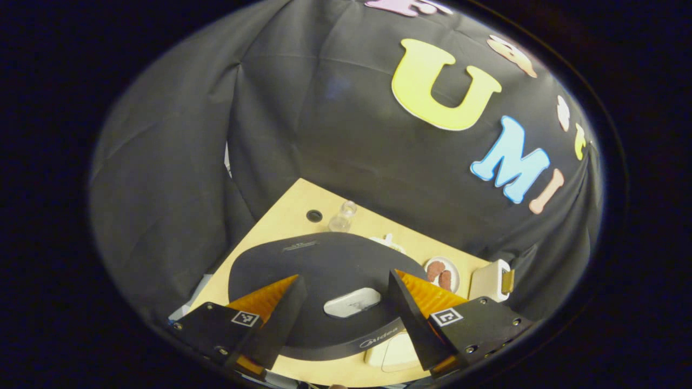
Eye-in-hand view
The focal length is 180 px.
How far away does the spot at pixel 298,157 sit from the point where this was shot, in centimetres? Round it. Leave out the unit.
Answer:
65
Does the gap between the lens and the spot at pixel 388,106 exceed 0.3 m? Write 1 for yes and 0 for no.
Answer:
1
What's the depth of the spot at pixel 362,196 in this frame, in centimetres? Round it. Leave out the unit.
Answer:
70
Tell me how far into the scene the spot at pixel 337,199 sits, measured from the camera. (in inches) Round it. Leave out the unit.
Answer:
28
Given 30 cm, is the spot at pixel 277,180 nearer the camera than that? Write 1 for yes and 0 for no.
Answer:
0
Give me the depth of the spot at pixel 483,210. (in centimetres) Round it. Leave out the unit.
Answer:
59
